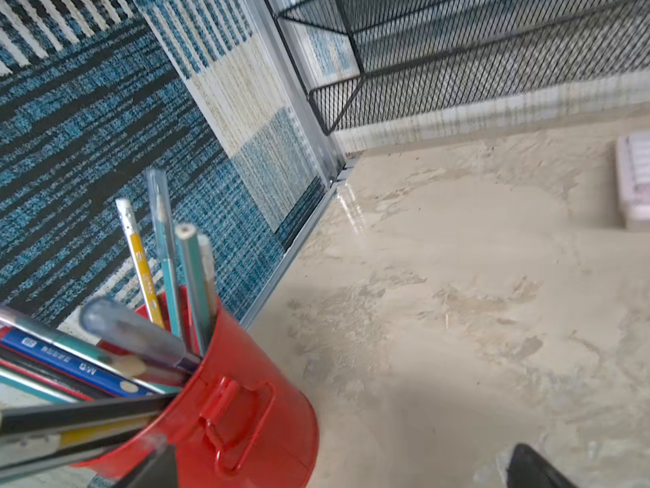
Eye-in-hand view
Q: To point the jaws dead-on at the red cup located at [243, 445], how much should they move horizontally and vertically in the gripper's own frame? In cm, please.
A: 5.2 centimeters to the left; 6.6 centimeters down
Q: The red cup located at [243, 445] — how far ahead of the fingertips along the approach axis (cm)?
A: 5.3 centimeters
